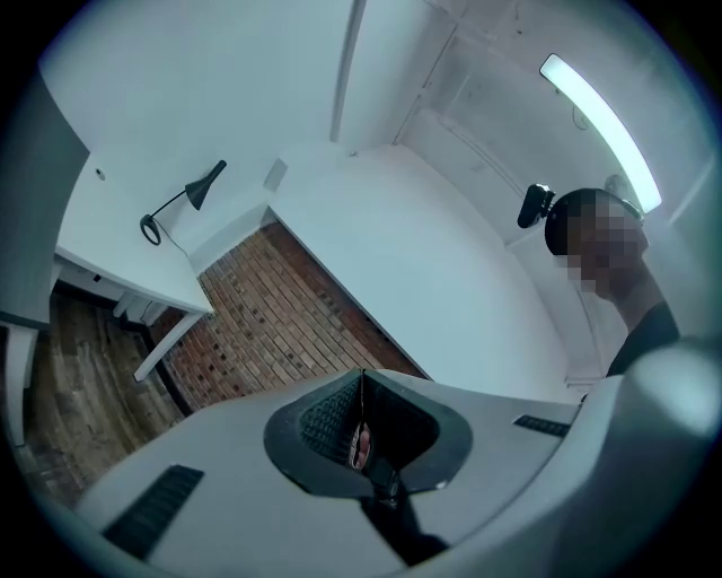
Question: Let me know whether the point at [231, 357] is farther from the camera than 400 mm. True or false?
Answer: true

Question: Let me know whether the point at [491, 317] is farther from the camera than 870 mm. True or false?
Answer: true

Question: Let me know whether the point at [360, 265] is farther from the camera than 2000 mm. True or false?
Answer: false

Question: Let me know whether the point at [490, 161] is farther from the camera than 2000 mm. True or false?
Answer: false

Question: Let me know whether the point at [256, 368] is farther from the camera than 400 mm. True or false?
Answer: true

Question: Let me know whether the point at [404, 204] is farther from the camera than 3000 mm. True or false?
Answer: false

